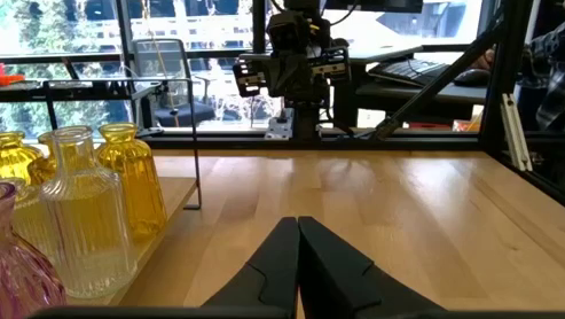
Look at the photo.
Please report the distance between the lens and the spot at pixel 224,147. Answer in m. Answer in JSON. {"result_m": 0.735}
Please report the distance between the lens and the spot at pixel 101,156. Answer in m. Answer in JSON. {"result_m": 0.322}
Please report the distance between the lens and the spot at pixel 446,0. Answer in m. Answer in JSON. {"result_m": 2.844}
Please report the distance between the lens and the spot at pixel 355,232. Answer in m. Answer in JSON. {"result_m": 0.446}
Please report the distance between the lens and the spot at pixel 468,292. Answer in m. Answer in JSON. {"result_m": 0.350}
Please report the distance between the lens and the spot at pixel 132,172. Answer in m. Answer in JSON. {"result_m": 0.328}
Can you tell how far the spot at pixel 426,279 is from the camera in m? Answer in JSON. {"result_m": 0.367}
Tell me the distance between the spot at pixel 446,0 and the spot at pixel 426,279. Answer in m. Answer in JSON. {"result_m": 2.993}
